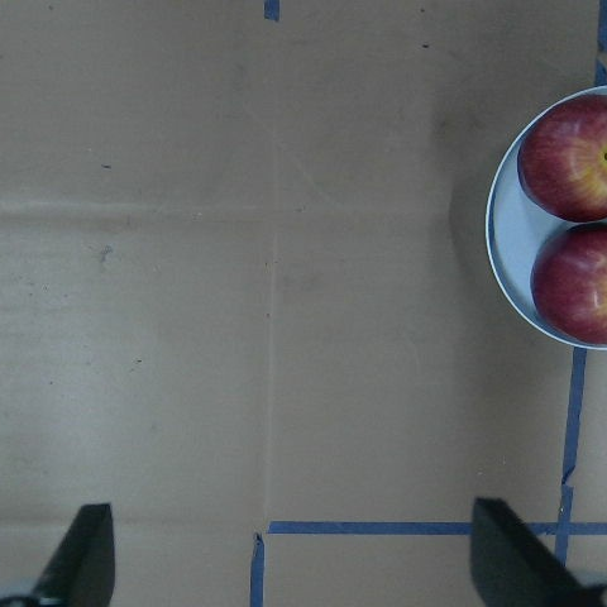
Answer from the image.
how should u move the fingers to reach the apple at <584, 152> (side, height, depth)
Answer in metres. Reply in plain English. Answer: The TCP reaches the apple at <584, 152> after a tool-frame translation of 0.190 metres right, 0.129 metres up and 0.207 metres forward.
